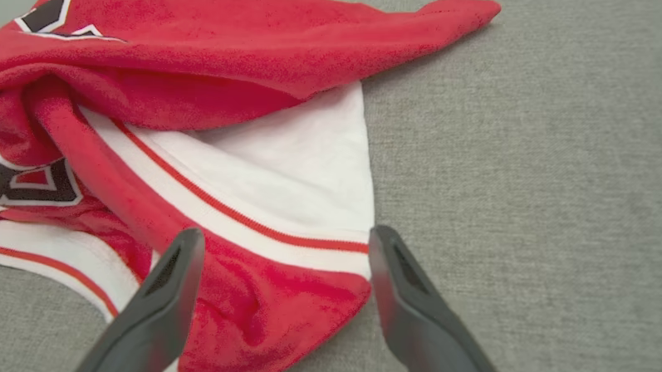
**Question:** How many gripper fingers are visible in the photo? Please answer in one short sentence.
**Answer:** Two gripper fingers are visible.

**Question:** In this picture, how far from the camera is the spot at pixel (194, 208)? Reply in plain English.
**Answer:** It's about 5.6 inches away.

**Question:** What's the z-distance of the crumpled red-and-white terry garment located at (264, 62) from the camera? Reply in plain English.
**Answer:** It's about 6.5 inches away.

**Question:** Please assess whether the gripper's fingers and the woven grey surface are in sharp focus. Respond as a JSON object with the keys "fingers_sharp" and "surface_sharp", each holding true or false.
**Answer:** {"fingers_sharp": false, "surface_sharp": true}

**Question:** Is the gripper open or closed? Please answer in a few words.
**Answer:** The gripper is open.

**Question:** Depth to the spot at pixel (70, 129), please. Reply in plain English.
**Answer:** 5.3 inches.

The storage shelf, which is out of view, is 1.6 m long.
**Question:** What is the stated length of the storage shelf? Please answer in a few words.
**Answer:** 1.6 m

